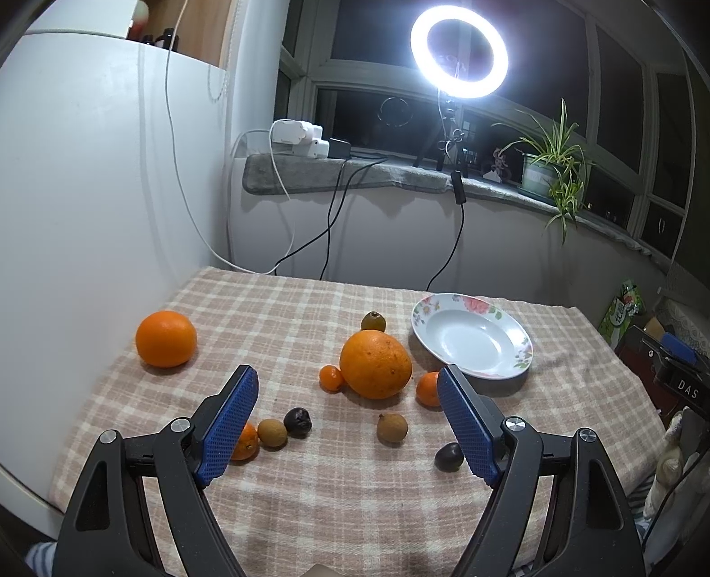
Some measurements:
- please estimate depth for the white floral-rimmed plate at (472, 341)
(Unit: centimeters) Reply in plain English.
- Along the camera's viewing axis, the white floral-rimmed plate at (472, 341) is 35.5 centimeters out.
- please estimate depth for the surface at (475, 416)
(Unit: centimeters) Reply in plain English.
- Along the camera's viewing axis, the surface at (475, 416) is 7.7 centimeters out.
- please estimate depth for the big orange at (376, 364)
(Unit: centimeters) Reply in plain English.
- Along the camera's viewing axis, the big orange at (376, 364) is 24.5 centimeters out.
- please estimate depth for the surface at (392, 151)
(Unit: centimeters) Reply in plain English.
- Along the camera's viewing axis, the surface at (392, 151) is 122.7 centimeters out.
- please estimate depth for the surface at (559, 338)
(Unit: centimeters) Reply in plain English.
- Along the camera's viewing axis, the surface at (559, 338) is 39.2 centimeters out.
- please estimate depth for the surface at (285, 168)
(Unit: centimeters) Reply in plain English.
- Along the camera's viewing axis, the surface at (285, 168) is 50.9 centimeters out.
